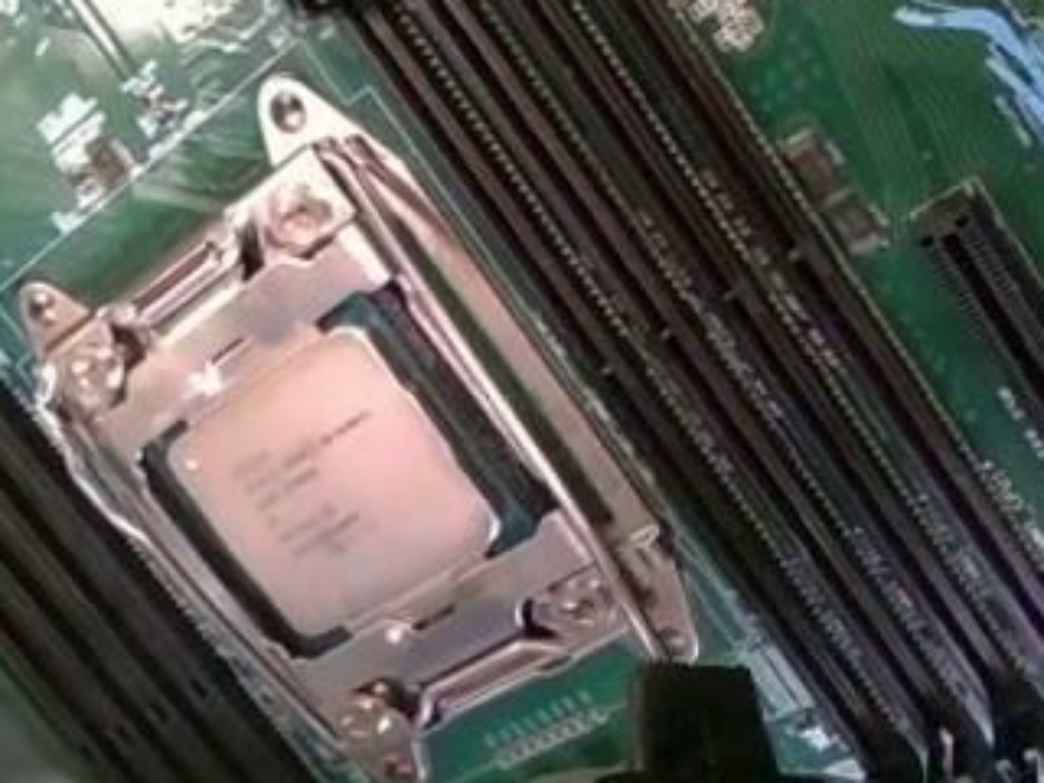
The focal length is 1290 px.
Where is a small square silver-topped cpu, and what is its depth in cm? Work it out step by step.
Pixel: (321, 474)
Edges: (256, 380), (399, 594)
Size in pixels = √((399 - 256)² + (594 - 380)²) = 257 px
Actual size ≈ 3.9 cm
Depth = focal length × actual size / size in pixels = 1290 × 3.9 / 257 = 19.6 cm
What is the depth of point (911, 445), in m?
0.168
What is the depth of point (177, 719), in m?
0.220
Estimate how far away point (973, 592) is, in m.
0.176
